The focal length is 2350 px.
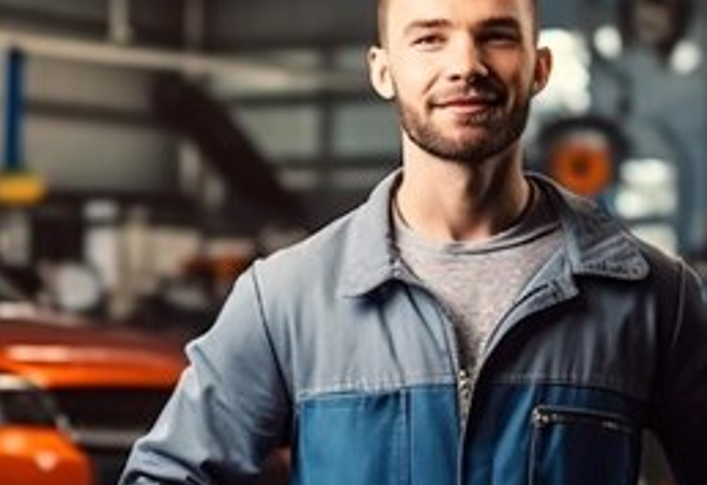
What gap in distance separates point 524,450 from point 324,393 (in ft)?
0.61

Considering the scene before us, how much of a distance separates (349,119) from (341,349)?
19.5 meters

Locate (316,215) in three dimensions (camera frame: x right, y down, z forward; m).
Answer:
(-0.34, -0.25, 21.67)

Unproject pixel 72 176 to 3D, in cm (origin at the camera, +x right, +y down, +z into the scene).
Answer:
(-252, -59, 2126)

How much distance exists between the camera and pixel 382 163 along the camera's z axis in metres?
21.1

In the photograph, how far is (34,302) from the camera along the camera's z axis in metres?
6.37

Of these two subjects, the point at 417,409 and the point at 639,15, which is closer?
the point at 417,409

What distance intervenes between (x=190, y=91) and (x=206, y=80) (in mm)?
654

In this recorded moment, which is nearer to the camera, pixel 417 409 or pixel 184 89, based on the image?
pixel 417 409

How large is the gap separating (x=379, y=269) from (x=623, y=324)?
0.21 meters

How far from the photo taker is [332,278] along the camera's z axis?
2.05m

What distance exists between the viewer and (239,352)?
6.76 feet

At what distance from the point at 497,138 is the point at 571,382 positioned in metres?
0.22

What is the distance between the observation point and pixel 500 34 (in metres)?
2.02

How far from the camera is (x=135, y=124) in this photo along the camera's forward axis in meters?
22.0

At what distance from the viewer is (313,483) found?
2013 millimetres

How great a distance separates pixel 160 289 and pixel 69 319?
16.4 feet

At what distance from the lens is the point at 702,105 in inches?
747

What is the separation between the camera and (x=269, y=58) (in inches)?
867

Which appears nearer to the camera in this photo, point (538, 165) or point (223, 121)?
point (538, 165)

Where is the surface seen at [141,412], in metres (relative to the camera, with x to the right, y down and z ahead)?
(-0.50, 0.40, 5.59)

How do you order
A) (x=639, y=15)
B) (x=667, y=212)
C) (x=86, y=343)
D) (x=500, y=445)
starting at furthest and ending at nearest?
(x=667, y=212) > (x=639, y=15) > (x=86, y=343) > (x=500, y=445)

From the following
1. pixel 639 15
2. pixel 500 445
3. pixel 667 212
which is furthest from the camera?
pixel 667 212
